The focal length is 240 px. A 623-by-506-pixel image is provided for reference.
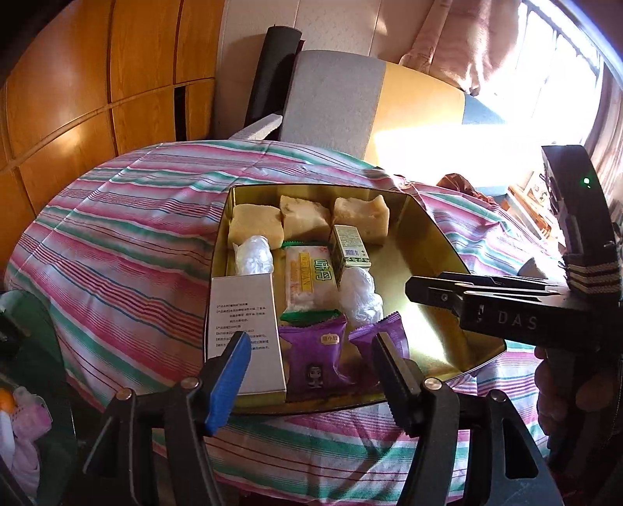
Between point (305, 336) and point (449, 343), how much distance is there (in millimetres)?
178

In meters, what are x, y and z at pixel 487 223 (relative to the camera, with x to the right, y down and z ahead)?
(0.427, -0.117, 0.449)

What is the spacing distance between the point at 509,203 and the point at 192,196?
129.5 cm

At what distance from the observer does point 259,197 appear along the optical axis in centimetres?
31.5

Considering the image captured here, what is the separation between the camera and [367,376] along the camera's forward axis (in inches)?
6.98

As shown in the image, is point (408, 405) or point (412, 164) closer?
point (408, 405)

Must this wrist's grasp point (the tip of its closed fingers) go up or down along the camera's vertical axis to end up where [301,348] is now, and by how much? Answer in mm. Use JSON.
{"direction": "down", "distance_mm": 22}

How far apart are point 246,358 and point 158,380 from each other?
132mm

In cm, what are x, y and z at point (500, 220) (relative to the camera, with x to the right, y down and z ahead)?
(48.3, -13.0, 45.0)

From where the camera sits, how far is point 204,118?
99.5 cm

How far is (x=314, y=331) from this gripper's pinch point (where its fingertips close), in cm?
5.5

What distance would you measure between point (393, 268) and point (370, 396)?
0.173 metres

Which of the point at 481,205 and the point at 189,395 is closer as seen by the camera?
the point at 189,395

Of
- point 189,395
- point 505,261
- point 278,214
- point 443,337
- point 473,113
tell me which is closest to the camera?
point 189,395

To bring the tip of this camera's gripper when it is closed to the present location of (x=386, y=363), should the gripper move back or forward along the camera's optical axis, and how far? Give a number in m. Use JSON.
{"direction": "back", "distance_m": 0.039}

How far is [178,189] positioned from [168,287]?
22.8 cm

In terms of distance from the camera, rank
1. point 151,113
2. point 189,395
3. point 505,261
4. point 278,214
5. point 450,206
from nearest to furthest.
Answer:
1. point 189,395
2. point 278,214
3. point 505,261
4. point 450,206
5. point 151,113

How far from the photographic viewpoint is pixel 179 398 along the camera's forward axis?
6.2 centimetres

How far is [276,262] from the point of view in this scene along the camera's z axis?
272 mm

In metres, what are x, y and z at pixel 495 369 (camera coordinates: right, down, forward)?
(0.226, 0.118, 0.208)

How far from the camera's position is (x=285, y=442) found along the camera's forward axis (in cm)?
15.3

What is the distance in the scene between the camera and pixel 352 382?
0.174 m

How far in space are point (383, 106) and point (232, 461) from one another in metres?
1.111

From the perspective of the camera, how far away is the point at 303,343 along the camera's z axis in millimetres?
176

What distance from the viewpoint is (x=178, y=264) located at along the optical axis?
25.8 cm

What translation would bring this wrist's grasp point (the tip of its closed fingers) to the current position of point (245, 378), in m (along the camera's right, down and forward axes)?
(-0.040, 0.032, 0.005)

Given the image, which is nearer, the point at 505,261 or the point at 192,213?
the point at 192,213
